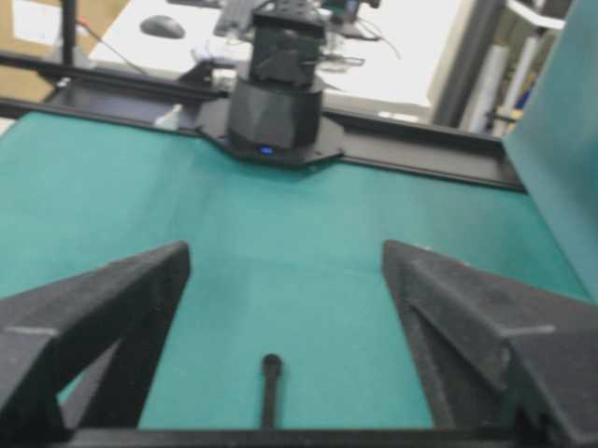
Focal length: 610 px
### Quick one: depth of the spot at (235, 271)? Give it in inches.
22.7 inches.

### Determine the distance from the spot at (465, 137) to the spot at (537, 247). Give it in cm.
27.7 centimetres.

